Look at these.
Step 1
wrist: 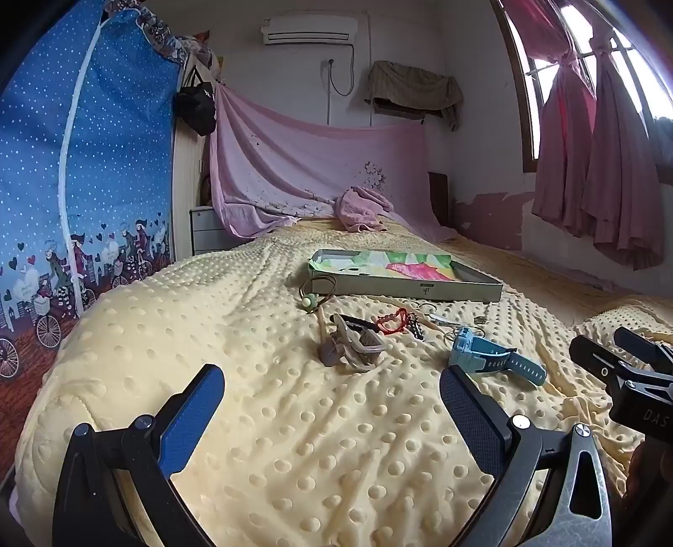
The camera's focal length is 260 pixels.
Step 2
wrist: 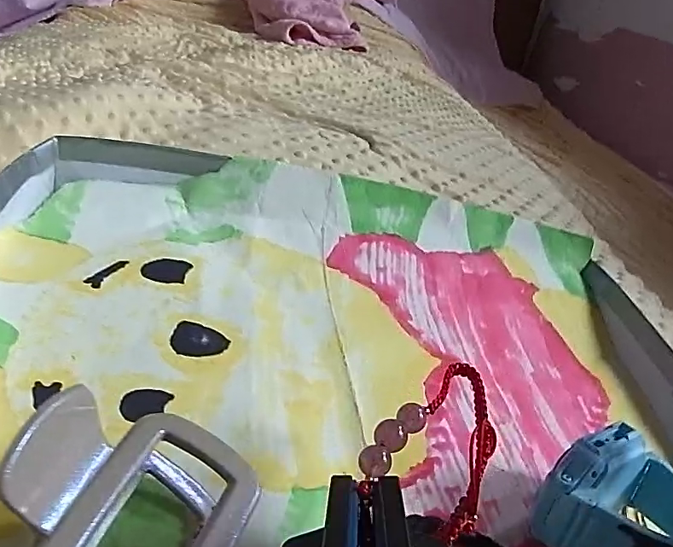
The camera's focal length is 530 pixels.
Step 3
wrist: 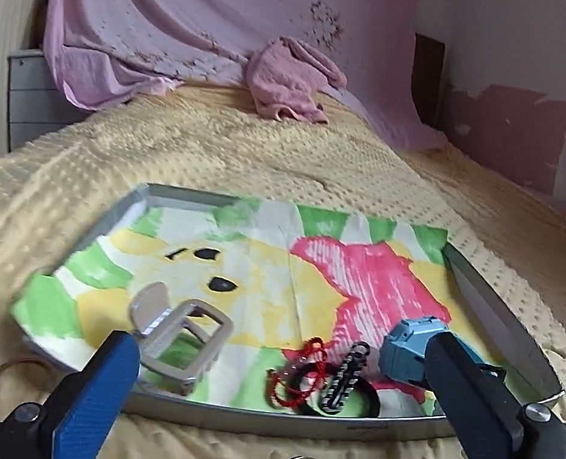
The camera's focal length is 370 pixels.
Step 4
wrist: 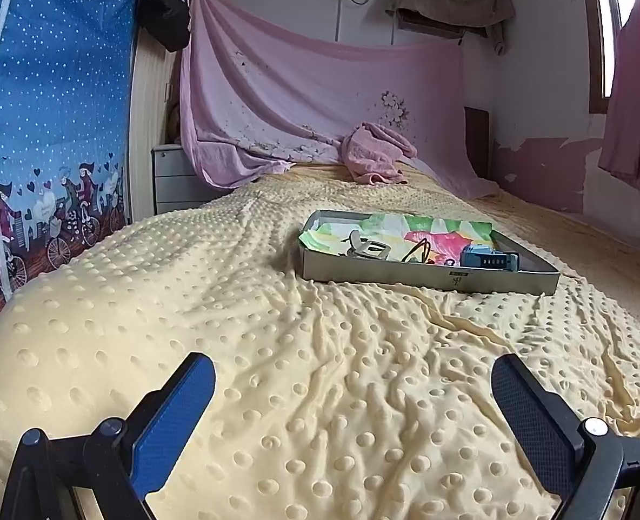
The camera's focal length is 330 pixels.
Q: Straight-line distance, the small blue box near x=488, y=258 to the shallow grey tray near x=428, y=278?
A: 9.3 cm
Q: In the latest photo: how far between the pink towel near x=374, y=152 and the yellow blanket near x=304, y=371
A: 131.5 cm
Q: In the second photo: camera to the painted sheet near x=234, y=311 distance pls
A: 21.7 cm
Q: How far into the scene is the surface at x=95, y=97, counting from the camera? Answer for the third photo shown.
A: 108.4 cm
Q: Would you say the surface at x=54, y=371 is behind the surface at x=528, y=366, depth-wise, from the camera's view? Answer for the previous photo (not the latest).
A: Nope
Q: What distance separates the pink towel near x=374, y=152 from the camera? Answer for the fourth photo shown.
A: 139.8 cm
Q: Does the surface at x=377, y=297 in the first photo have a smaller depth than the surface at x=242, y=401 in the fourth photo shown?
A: Nope
